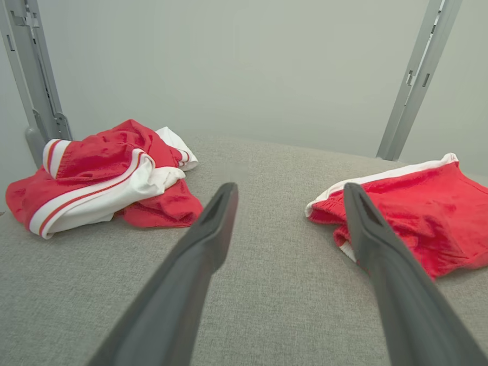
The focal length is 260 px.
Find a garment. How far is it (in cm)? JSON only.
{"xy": [110, 173], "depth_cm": 25.6}
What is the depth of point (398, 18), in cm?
63.6
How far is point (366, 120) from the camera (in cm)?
76.7
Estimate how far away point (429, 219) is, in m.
0.24
